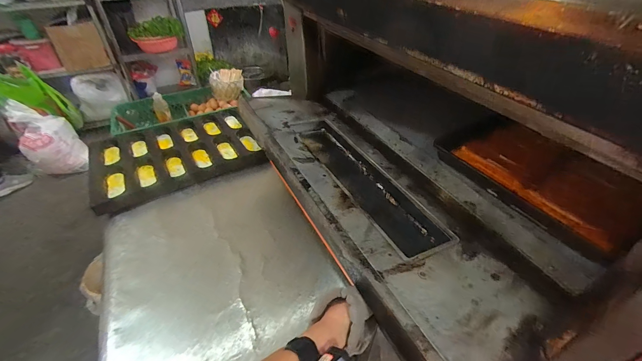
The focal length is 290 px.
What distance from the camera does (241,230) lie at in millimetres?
868

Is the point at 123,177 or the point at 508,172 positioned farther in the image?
the point at 123,177

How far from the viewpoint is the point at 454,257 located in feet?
1.704

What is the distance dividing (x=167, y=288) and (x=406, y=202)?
2.067ft

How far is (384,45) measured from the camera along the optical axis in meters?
0.592

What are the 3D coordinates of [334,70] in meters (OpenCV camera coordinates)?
(0.046, -0.389, 1.032)

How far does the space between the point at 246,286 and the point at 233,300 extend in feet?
0.150

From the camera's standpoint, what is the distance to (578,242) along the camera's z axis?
20.61 inches

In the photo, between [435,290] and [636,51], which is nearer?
[636,51]

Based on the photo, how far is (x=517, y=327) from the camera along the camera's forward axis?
427 millimetres

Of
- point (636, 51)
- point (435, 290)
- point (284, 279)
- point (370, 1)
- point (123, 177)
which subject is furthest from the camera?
point (123, 177)

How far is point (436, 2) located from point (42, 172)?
260.4 centimetres

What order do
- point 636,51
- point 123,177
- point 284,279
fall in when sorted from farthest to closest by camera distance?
point 123,177 > point 284,279 > point 636,51

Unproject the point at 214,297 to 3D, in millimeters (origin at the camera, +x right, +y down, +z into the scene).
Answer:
(-259, 284, 713)

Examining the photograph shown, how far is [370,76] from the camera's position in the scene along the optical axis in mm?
1033

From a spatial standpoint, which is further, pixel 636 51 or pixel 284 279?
pixel 284 279

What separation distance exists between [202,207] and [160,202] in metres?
0.147

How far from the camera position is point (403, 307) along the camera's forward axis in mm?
432

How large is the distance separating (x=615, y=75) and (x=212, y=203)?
3.047 ft

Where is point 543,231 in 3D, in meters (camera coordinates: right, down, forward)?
(0.419, 0.097, 0.552)

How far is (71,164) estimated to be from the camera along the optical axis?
2110 millimetres

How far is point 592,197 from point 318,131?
2.254 feet

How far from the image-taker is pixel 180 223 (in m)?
0.881
